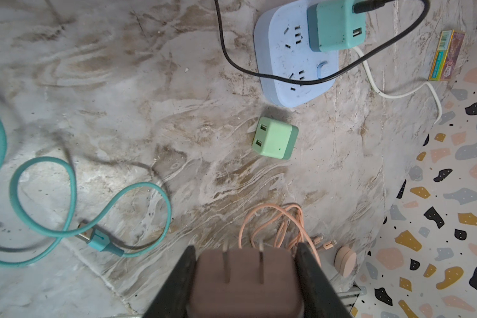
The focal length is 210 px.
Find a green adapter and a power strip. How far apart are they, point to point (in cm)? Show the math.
Green adapter: pixel (274, 138), depth: about 24.3 cm
Power strip: pixel (269, 63), depth: about 21.1 cm
Gap across the image: about 7.1 cm
Depth gap = 24.3 - 21.1 = 3.2 cm
Straight-line distance = sqrt(gap across the image^2 + depth gap^2) = sqrt(7.1^2 + 3.2^2) = 7.8 cm
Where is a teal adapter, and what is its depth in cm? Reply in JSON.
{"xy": [334, 24], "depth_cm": 18.9}
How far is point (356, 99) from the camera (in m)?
0.340
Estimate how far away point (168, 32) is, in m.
0.183
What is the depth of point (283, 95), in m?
0.226
